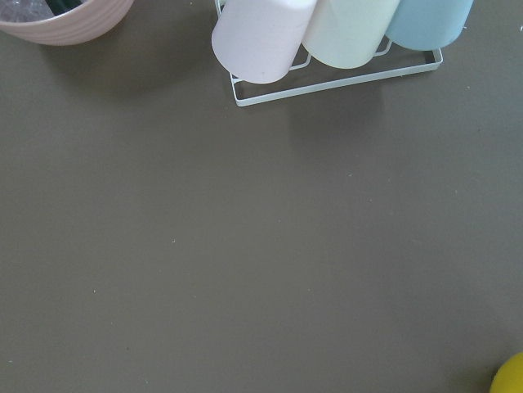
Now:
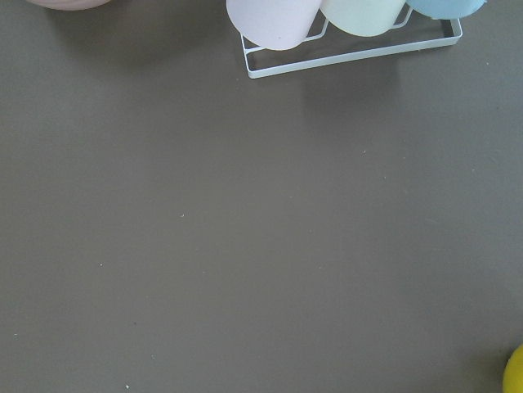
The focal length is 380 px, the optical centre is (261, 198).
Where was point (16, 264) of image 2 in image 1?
[14, 293]
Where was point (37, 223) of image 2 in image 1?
[33, 251]
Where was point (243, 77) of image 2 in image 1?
[232, 105]
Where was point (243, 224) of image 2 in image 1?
[235, 249]
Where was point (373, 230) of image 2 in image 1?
[361, 252]
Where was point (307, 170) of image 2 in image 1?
[295, 195]
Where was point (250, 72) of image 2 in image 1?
[238, 101]
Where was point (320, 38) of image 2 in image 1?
[306, 66]
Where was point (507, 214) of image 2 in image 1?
[491, 233]
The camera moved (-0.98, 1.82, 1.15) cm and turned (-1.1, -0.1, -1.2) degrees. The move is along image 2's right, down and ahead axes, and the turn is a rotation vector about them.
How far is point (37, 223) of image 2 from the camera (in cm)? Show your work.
In image 1: (33, 251)
Lens distortion: small
With the camera's turn undone = (33, 251) rotated by (1.1, 0.1, 1.2) degrees = (33, 239)
Disparity in y = 239 - 223 = 16 px
Pixels from centre = 239 - 198 = 41 px
Depth = (focal length * move down - pixels from centre * move ahead) / disparity = (380 * 1.82 - 41 * 1.15) / 16 = (691.6 - 47.15) / 16 = 644.45 / 16 = 40.3 cm
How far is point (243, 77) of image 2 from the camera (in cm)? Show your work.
In image 1: (232, 105)
Lens distortion: small
With the camera's turn undone = (232, 105) rotated by (1.1, 0.1, 1.2) degrees = (235, 97)
Disparity in y = 97 - 77 = 20 px
Pixels from centre = 97 - 198 = -101 px
Depth = (focal length * move down - pixels from centre * move ahead) / disparity = (380 * 1.82 - (-101) * 1.15) / 20 = (691.6 - (-116.15)) / 20 = 807.75 / 20 = 40.4 cm
